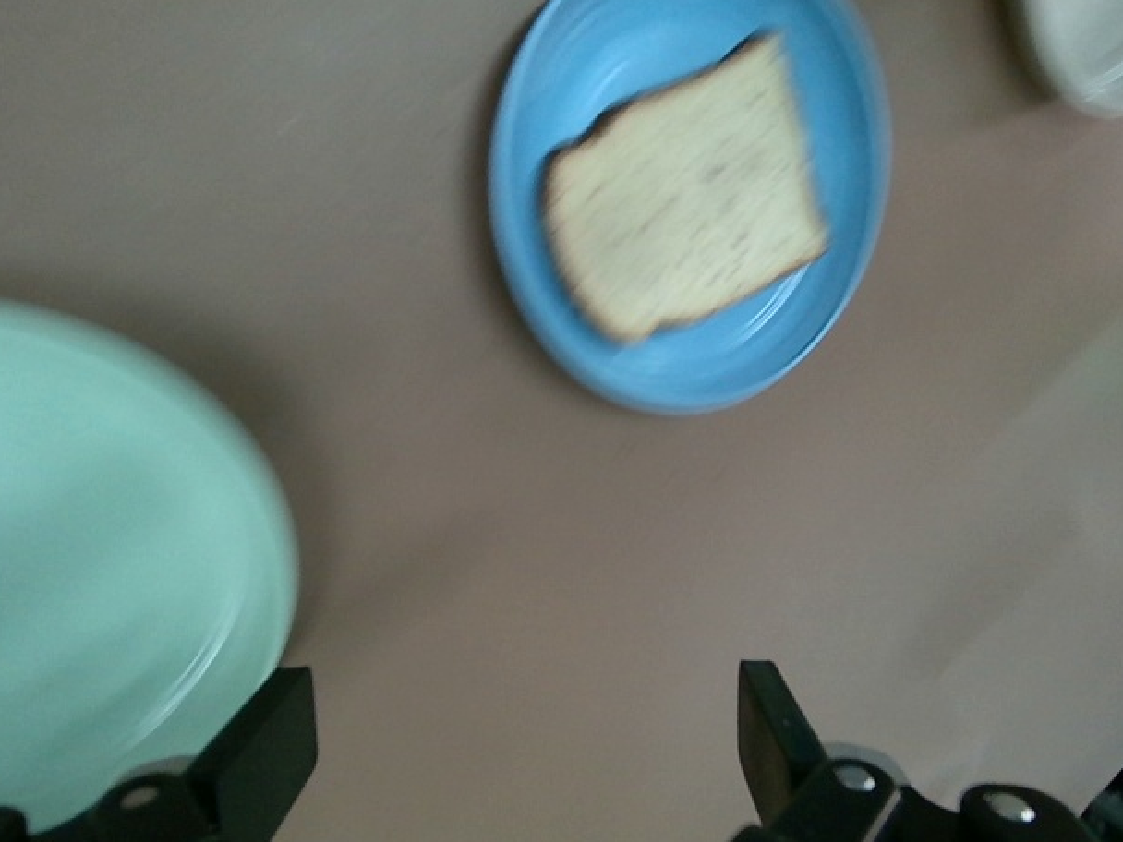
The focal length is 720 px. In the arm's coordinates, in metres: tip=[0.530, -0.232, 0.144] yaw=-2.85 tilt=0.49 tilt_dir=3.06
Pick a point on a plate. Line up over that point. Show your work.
Plate: pixel (630, 26)
Spot straight below the gripper: (384, 474)
Gap right in the image ~ 0.115 m
Gap up in the image ~ 0.179 m
Image right, in the arm's axes = (cos(yaw), sin(yaw)) = (cos(-2.85), sin(-2.85)) = (-0.958, -0.287)
Image up, in the arm's axes = (-sin(yaw), cos(yaw)) = (0.287, -0.958)
Move = gap right * image right + gap up * image up = 0.115 * (-0.958, -0.287) + 0.179 * (0.287, -0.958) = (-0.059, -0.204) m
New position = tip + move = (0.530, -0.232) + (-0.059, -0.204) = (0.471, -0.436) m
Length of the move = sqrt((-0.059)**2 + (-0.204)**2) = 0.212 m
Lined up before moving (within 0.02 m)? 0.212 >= 0.02, so no
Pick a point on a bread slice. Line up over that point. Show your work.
Bread slice: pixel (678, 207)
Spot straight below the gripper: (384, 474)
Gap right in the image ~ 0.126 m
Gap up in the image ~ 0.106 m
Image right, in the arm's axes = (cos(yaw), sin(yaw)) = (cos(-2.85), sin(-2.85)) = (-0.958, -0.287)
Image up, in the arm's axes = (-sin(yaw), cos(yaw)) = (0.287, -0.958)
Move = gap right * image right + gap up * image up = 0.126 * (-0.958, -0.287) + 0.106 * (0.287, -0.958) = (-0.090, -0.138) m
New position = tip + move = (0.530, -0.232) + (-0.090, -0.138) = (0.440, -0.370) m
Length of the move = sqrt((-0.090)**2 + (-0.138)**2) = 0.165 m
Lined up before moving (within 0.02 m)? 0.165 >= 0.02, so no
